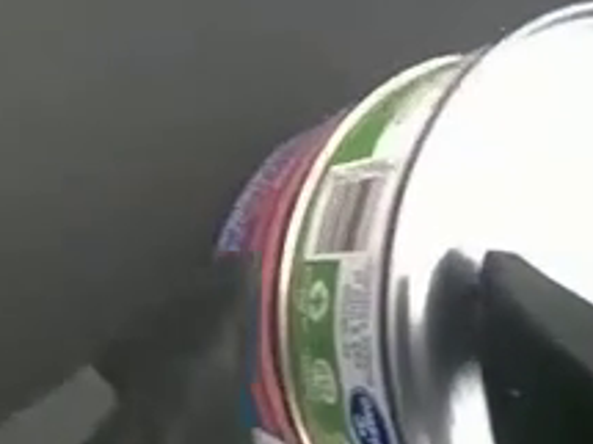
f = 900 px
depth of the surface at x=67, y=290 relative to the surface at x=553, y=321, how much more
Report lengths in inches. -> Just about 2.8 inches.
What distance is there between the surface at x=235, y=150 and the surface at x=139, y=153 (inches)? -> Estimated: 0.8 inches.
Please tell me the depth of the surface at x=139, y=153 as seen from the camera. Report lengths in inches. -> About 6.5 inches.
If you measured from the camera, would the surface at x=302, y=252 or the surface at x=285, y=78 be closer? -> The surface at x=302, y=252 is nearer the lens.
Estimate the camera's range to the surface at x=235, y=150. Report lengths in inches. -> Roughly 6.8 inches.
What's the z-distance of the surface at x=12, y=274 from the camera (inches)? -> The surface at x=12, y=274 sits about 6.1 inches away.
